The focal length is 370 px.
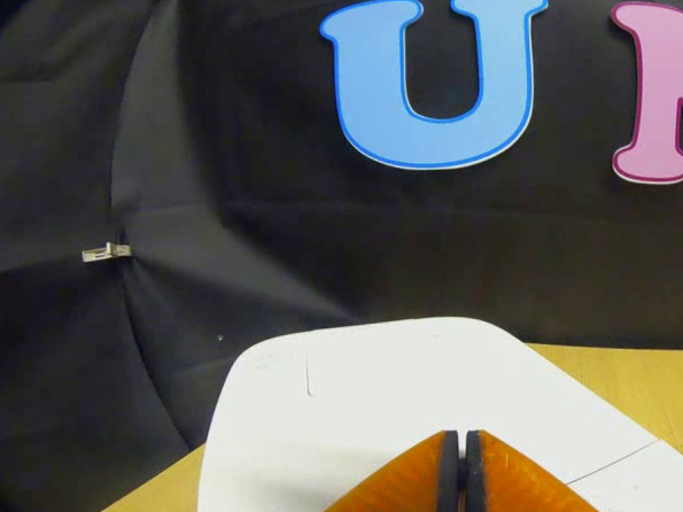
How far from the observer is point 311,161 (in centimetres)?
59.4

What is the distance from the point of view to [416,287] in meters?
0.620

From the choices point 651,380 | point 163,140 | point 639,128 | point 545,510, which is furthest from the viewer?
point 163,140

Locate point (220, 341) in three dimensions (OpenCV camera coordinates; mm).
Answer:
(-279, 204, 771)

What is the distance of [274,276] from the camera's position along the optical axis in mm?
755

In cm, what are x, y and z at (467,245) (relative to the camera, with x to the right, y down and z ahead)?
(19.0, -2.0, 53.2)

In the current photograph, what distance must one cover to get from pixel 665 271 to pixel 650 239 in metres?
0.071

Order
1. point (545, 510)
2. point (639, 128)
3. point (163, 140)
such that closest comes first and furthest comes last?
point (545, 510) → point (639, 128) → point (163, 140)

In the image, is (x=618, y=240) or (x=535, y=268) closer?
(x=618, y=240)

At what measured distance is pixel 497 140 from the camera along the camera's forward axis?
43.2cm

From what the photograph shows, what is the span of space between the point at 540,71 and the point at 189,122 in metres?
0.657

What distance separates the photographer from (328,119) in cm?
54.5

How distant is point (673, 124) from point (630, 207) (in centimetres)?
15.0

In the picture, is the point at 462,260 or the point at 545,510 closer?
the point at 545,510

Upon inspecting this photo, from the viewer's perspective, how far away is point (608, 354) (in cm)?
50.0

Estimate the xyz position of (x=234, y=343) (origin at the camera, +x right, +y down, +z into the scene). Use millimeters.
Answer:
(-249, 212, 782)

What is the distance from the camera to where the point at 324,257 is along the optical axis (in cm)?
68.1

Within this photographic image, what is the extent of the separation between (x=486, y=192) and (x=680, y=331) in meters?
0.437

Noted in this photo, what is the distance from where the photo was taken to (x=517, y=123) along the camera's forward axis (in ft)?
1.347

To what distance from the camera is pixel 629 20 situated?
26.8 cm

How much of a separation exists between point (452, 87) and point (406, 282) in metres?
0.368
